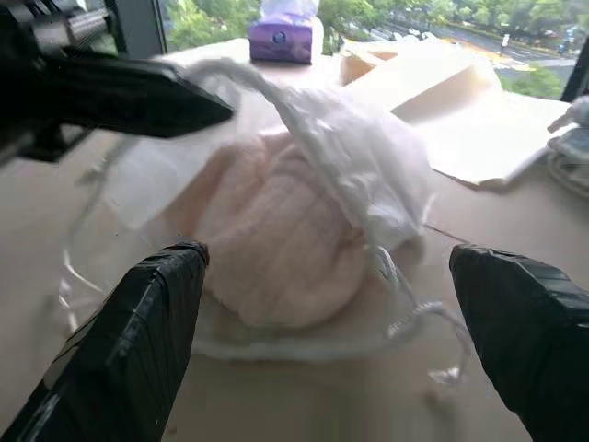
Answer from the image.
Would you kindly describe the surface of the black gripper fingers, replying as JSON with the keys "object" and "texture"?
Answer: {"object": "black gripper fingers", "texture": "shiny and ridged, as if wrapped in tape"}
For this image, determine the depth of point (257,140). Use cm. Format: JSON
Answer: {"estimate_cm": 18.1}
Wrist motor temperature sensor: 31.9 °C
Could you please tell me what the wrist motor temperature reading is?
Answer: It is 31.9 °C.
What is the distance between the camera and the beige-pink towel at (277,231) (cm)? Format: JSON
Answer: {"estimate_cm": 15.1}
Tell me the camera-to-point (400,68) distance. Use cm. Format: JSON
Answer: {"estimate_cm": 40.0}
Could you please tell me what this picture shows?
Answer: A robot's or hand-held gripper's black fingers are positioned around a whitish see-through bag with a soft pink fabric item in it, on a pale surface beside a window.
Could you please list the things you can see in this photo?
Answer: I can see black gripper fingers, a soft pink cloth in a translucent drawstring bag, a purple tissue pack, some pale sheets of paper or card, a pale surface, and a window with trees outside.
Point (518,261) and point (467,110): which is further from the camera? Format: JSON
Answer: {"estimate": "point (467,110)"}
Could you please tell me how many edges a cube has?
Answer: A cube has 12 edges.
